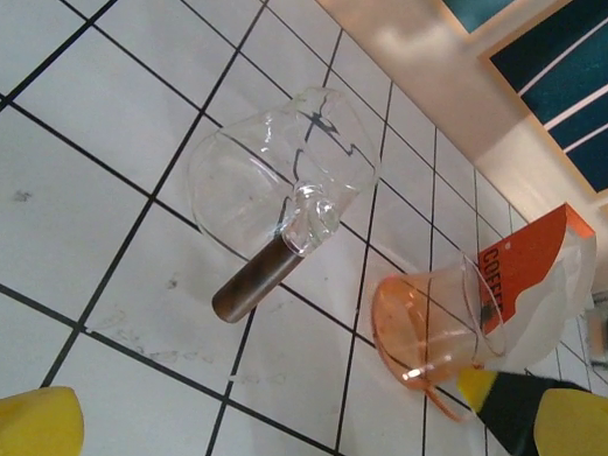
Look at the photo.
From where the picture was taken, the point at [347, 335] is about 38.4 cm away.
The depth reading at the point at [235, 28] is 45.1 cm.
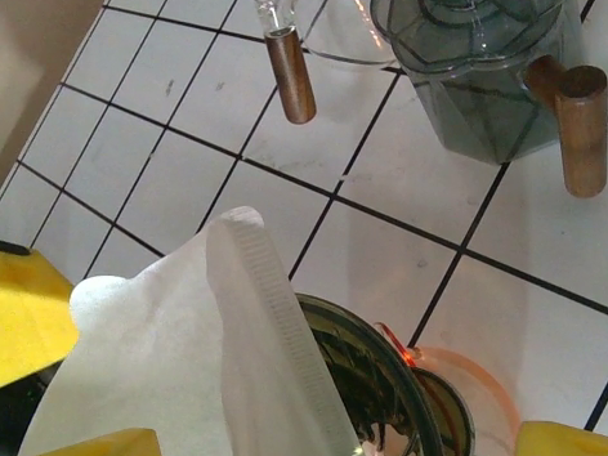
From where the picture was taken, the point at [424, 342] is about 29.0 cm away.
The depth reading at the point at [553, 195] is 28.2 cm.
